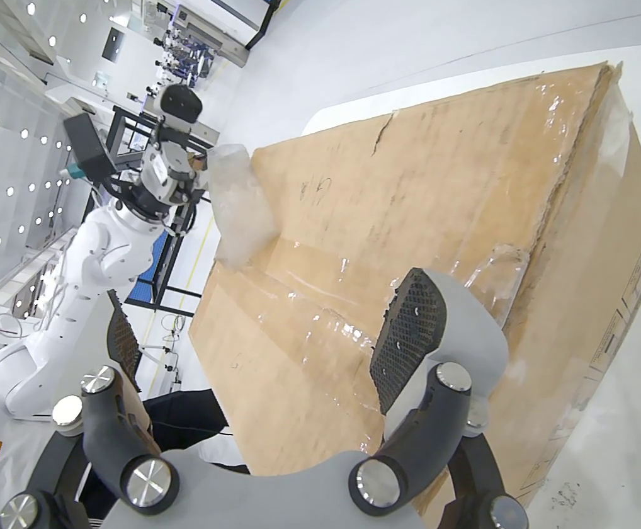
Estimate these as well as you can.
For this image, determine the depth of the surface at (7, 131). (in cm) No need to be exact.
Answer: 416 cm
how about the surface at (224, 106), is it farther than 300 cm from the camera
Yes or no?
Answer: yes
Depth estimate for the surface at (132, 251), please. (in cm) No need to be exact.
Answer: 40 cm
